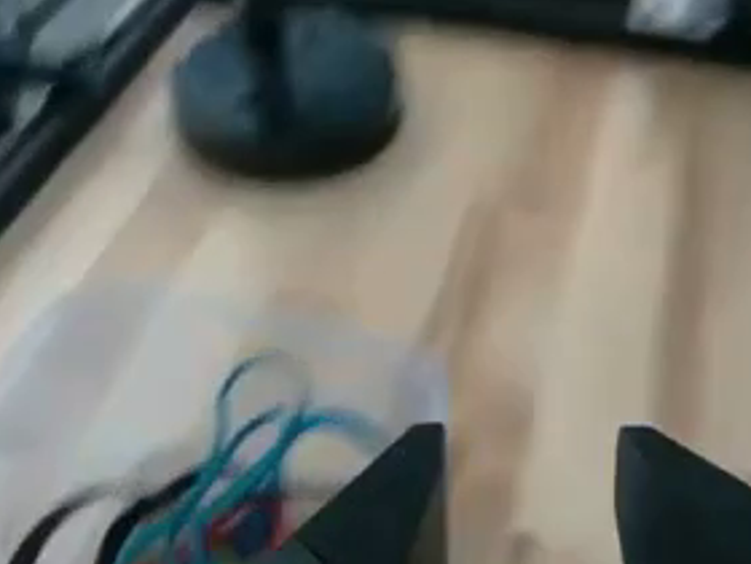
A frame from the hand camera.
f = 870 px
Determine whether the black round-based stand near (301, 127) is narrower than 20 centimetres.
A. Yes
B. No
A
